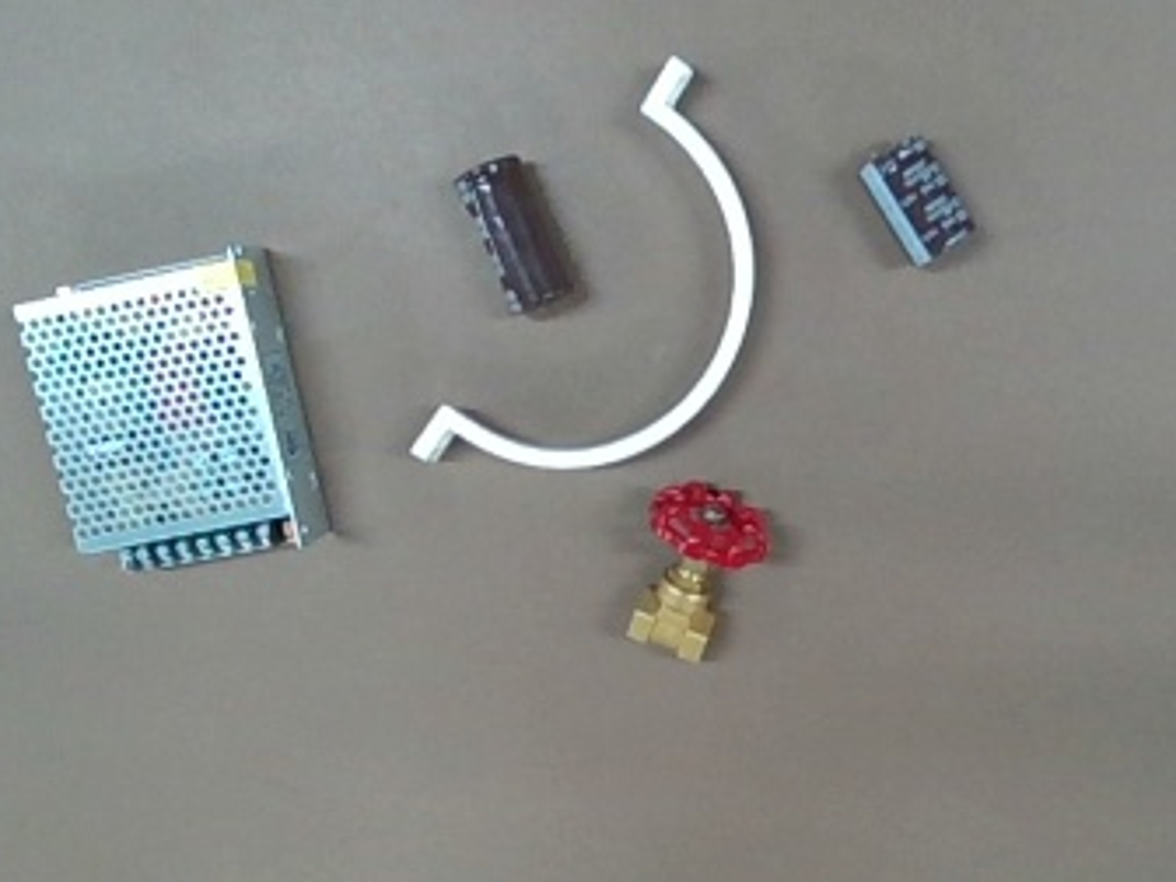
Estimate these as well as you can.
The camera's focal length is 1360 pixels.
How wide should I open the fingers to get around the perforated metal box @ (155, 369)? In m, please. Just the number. 0.104
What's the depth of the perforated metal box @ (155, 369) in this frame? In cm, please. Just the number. 56.3
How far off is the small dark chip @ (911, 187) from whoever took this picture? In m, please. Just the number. 0.541
